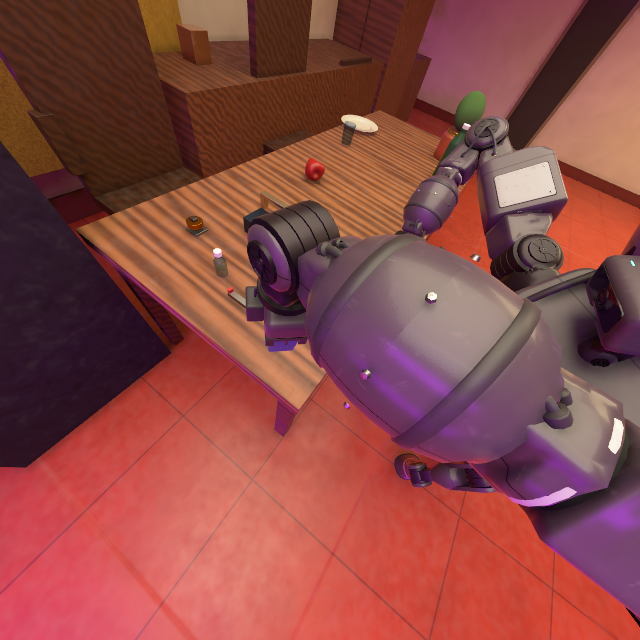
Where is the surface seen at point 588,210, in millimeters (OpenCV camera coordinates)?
(3945, -1609, 3516)

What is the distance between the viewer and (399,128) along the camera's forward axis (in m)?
1.763

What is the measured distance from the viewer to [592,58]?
130.24 inches

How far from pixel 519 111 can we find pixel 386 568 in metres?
6.198

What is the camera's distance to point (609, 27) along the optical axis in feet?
10.185

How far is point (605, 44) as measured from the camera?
320.7 cm

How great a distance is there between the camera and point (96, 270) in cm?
78.3

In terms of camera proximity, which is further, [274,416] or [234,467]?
[274,416]

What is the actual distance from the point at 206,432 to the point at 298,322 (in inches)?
46.86

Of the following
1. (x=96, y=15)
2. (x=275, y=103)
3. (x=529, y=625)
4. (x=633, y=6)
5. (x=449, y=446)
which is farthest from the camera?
(x=633, y=6)

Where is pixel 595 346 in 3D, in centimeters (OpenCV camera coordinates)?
(44.7, 4.3, 38.9)

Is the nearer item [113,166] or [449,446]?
[449,446]

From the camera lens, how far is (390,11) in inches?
91.02

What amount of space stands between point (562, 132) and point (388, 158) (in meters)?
4.785

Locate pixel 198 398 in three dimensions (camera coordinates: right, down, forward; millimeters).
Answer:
(-636, 411, 1253)

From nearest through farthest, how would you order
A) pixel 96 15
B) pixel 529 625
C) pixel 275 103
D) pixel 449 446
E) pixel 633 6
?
1. pixel 449 446
2. pixel 96 15
3. pixel 529 625
4. pixel 275 103
5. pixel 633 6

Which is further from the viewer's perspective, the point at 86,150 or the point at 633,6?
the point at 633,6

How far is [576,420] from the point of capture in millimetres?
114

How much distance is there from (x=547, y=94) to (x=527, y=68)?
50.7cm

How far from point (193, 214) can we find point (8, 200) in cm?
43.4

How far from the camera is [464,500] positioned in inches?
47.91

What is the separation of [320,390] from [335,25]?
3812 mm

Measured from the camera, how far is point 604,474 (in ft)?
0.331
